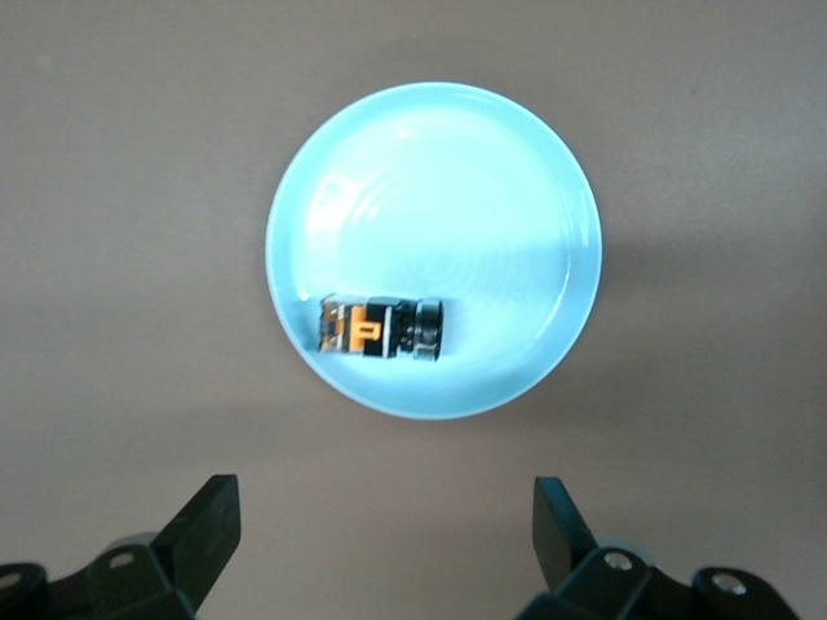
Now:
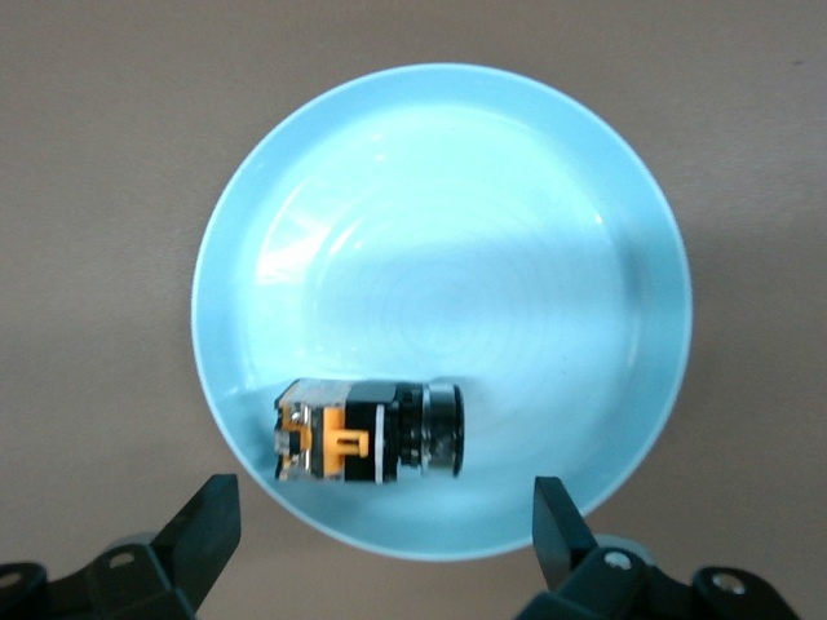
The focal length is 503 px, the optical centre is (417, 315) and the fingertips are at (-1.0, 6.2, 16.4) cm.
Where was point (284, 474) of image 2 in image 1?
[323, 350]
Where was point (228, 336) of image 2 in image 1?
[288, 259]
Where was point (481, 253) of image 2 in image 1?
[466, 213]
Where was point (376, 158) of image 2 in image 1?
[396, 143]
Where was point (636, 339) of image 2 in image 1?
[567, 279]
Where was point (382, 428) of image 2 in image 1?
[389, 322]
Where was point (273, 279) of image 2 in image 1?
[320, 223]
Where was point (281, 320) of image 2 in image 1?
[324, 252]
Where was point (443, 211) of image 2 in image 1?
[441, 183]
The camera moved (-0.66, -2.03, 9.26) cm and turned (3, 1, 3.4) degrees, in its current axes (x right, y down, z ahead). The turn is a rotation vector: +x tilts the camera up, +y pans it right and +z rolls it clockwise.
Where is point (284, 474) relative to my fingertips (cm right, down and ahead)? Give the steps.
Match in image 1: (323, 350)
Lens distortion: small
Corrected for the turn = (323, 350) rotated by (-3, -1, -3.4) degrees = (316, 383)
Shift in y = 383 - 474 = -91 px
Pixels from centre = 383 - 315 = 68 px
Depth = (focal length * move down - pixels from centre * move ahead) / shift = (503 * (-2.03) - 68 * 9.26) / (-91) = (-1021.09 - 629.68) / (-91) = -1650.77 / (-91) = 18.1 cm
Right of the camera = (x - centre x) * depth / focal length = (284 - 417) * 18.1 / 503 = -4.8 cm
Down from the camera = (y - centre y) * depth / focal length = (474 - 315) * 18.1 / 503 = 5.7 cm
From the fingertips = (right, down, depth) - fingertips = (-4.8, 5.7, 18.1) - (-1.0, 6.2, 16.4) = (-3.8, -0.5, 1.7) cm
Would the fingertips close on that exact spot? no
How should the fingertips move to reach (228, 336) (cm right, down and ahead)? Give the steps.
Match in image 1: (288, 259)
Lens distortion: small
Corrected for the turn = (288, 259) rotated by (-3, -1, -3.4) degrees = (277, 293)
Shift in x = 277 - 228 = 49 px
Pixels from centre = 277 - 417 = -140 px
Depth = (focal length * move right - pixels from centre * move ahead) / shift = (503 * (-0.66) - (-140) * 9.26) / 49 = (-331.98 - (-1296.4)) / 49 = 964.42 / 49 = 19.7 cm
Right of the camera = (x - centre x) * depth / focal length = (228 - 417) * 19.7 / 503 = -7.4 cm
Down from the camera = (y - centre y) * depth / focal length = (336 - 315) * 19.7 / 503 = 0.8 cm
From the fingertips = (right, down, depth) - fingertips = (-7.4, 0.8, 19.7) - (-1.0, 6.2, 16.4) = (-6.4, -5.4, 3.3) cm
Would the fingertips close on that exact spot? no
